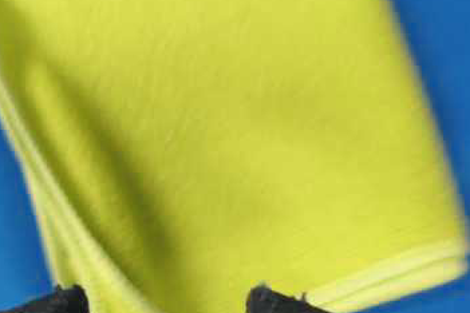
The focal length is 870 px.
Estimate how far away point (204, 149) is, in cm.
31.0
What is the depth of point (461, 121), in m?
0.310
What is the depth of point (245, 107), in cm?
31.0
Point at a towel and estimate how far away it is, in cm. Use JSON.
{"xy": [208, 100], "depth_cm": 31.1}
